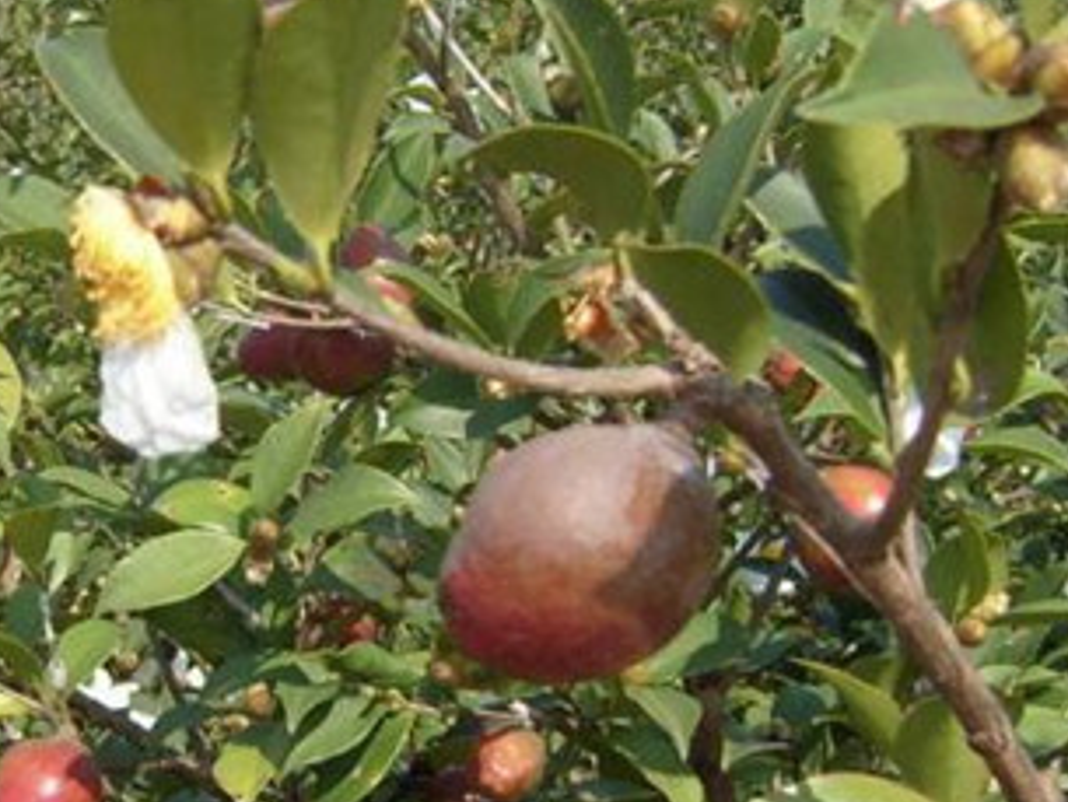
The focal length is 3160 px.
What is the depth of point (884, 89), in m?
0.43
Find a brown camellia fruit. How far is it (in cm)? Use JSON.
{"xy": [583, 551], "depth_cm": 51.5}
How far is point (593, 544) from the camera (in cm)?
51.5
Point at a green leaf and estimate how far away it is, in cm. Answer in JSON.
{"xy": [327, 96], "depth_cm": 50.2}
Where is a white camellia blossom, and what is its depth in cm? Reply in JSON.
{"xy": [141, 334], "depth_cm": 51.9}
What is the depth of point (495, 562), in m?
0.52
